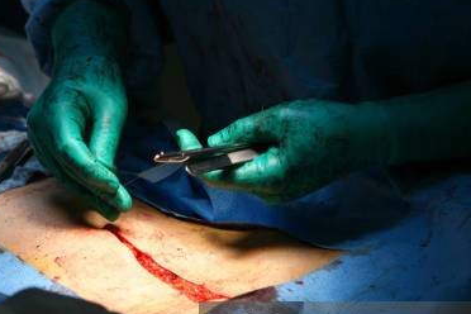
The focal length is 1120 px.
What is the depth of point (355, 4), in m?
1.04
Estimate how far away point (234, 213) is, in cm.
111.8
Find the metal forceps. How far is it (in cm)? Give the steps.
Position in the image: (196, 161)
Edge pixels: (124, 184), (257, 151)
Apparent size = sqrt((257 - 124)**2 + (184 - 151)**2) = 137 px
Real size ~ 12.7 cm
Distance = focal length * real size / apparent size = 1120 * 12.7 / 137 = 103.8 cm
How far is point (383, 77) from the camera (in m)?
1.08
